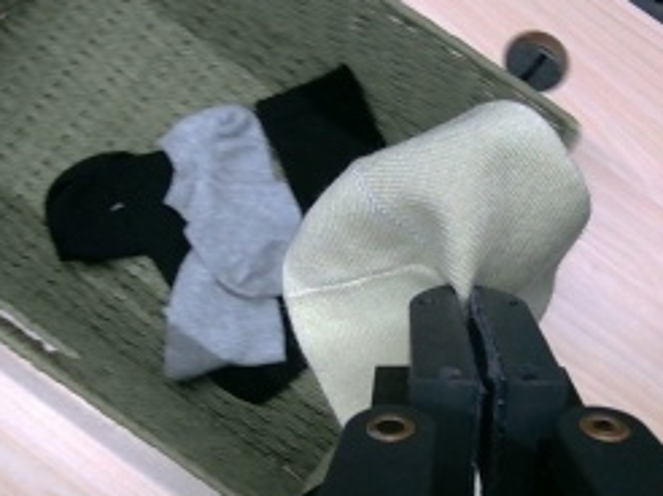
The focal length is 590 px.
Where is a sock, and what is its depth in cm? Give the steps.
Location: (319, 125)
Edges: (279, 157), (369, 114)
Apparent span = √((369 - 279)² + (157 - 114)²) = 100 px
True span ≈ 7.0 cm
Depth = focal length × true span / apparent span = 590 × 7.0 / 100 = 41.3 cm
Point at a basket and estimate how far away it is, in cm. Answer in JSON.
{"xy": [17, 74], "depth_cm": 41.0}
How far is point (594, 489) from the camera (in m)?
0.06
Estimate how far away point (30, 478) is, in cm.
38.7
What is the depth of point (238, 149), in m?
0.40
